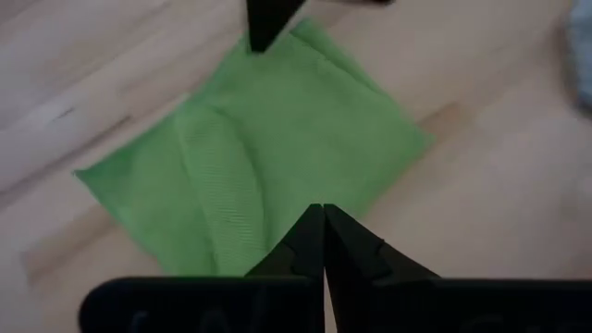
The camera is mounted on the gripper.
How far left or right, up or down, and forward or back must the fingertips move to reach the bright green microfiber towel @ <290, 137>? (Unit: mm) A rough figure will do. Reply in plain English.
Measured from the fingertips in the gripper frame, the bright green microfiber towel lies 16mm to the left, 4mm up and 113mm forward.

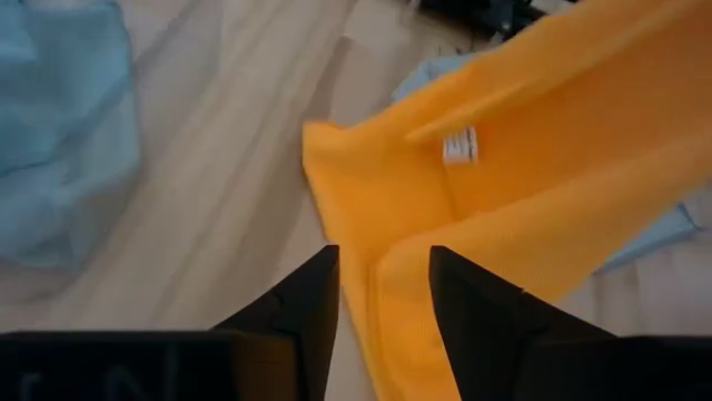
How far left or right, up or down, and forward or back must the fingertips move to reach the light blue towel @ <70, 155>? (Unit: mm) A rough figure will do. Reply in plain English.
Measured from the fingertips in the gripper frame, the light blue towel @ <70, 155> lies 174mm to the left, 12mm up and 102mm forward.

